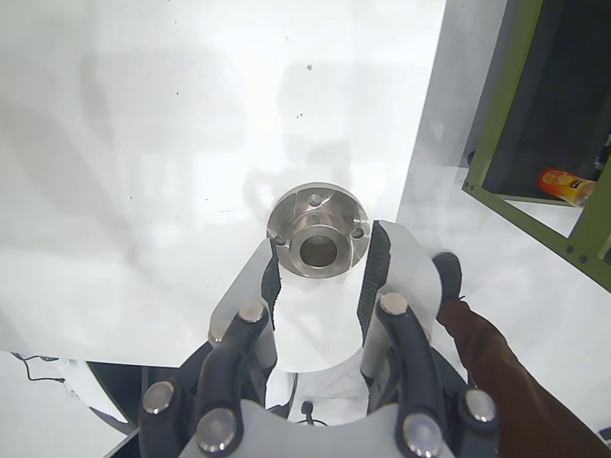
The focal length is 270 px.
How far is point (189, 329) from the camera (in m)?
0.191
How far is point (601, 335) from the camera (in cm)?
114.8
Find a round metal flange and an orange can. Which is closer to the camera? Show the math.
Round metal flange: at (316, 231), depth ~ 13.1 cm
Orange can: at (564, 185), depth ~ 58.7 cm
Compare the depths: 13.1 < 58.7
Closer: round metal flange
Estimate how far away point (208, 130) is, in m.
0.126
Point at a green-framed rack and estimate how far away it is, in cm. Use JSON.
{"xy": [545, 104], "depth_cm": 56.1}
